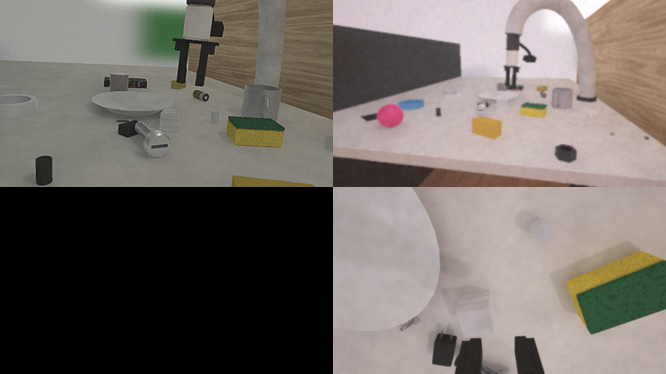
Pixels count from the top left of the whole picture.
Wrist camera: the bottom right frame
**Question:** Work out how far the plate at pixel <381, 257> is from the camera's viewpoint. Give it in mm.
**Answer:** The plate at pixel <381, 257> sits about 190 millimeters away.

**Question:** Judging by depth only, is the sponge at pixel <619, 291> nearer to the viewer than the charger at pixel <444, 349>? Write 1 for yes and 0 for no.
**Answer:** 1

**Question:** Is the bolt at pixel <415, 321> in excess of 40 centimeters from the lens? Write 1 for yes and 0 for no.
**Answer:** 0

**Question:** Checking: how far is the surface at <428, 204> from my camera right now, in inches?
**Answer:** About 6.8 inches from the camera.

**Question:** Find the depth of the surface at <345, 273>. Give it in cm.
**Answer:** Around 19.9 centimeters.

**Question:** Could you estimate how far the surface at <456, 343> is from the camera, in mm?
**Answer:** Maybe 251 millimeters.

